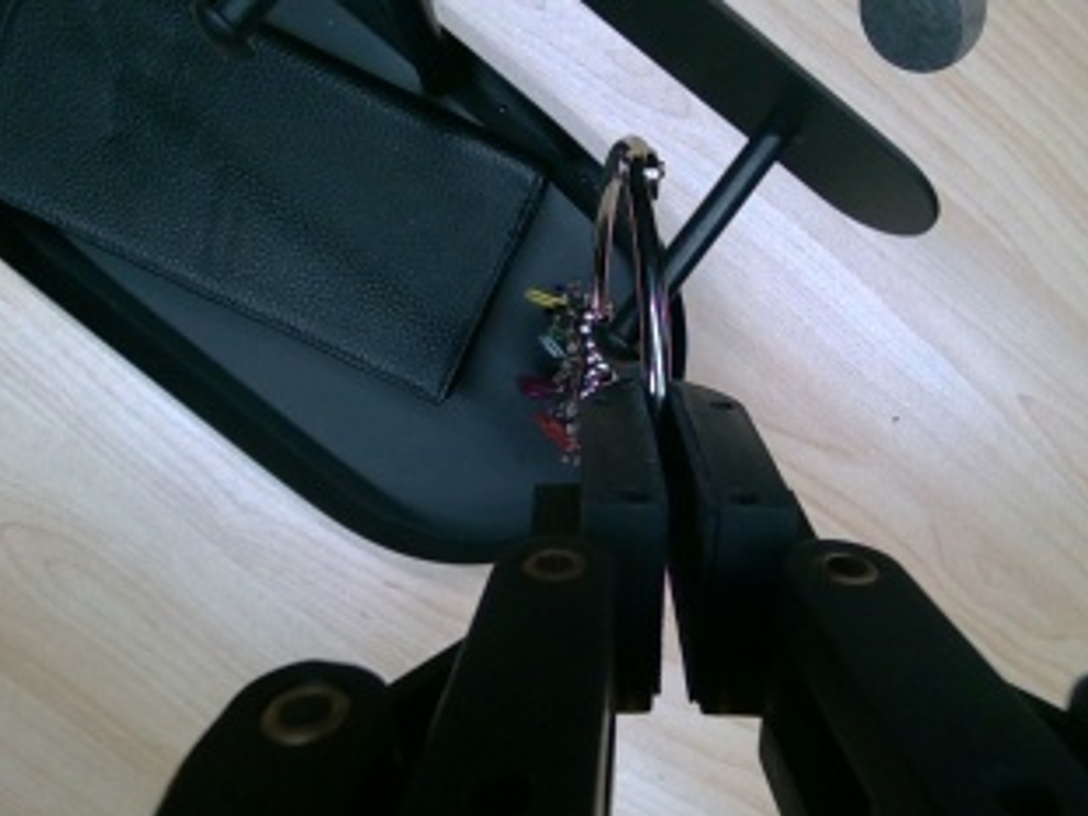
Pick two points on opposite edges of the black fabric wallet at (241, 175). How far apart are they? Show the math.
Real size ≈ 9.4 cm
Endpoints: (189, 289), (299, 50)
Apparent size = √((299 - 189)² + (289 - 50)²) = 263 px
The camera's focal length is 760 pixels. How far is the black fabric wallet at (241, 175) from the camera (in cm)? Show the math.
Depth = focal length × real size / apparent size = 760 × 9.4 / 263 = 27.2 cm
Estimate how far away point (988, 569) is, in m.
0.309
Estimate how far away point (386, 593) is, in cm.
29.7
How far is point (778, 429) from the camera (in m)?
0.300
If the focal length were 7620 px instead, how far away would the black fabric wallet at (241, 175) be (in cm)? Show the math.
Depth = focal length × real size / apparent size = 7620 × 9.4 / 263 = 272.3 cm
